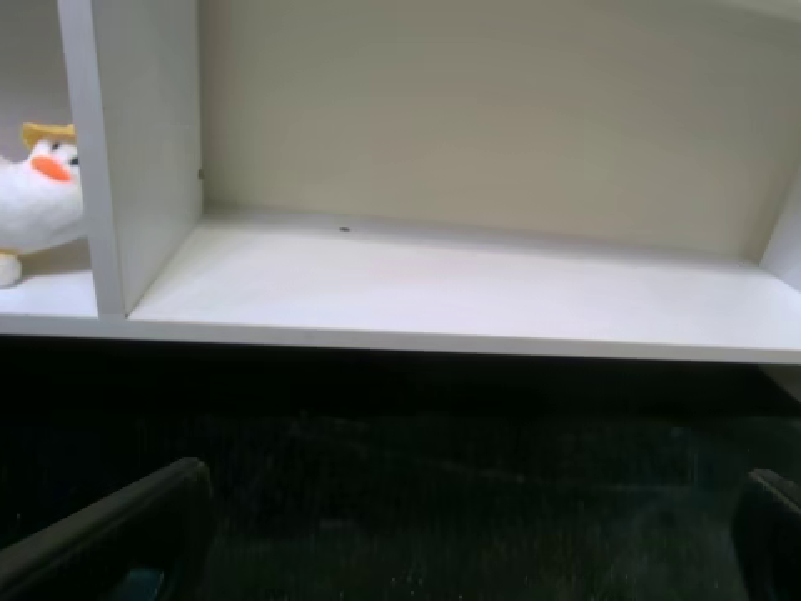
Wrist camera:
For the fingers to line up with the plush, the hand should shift 250 mm left.
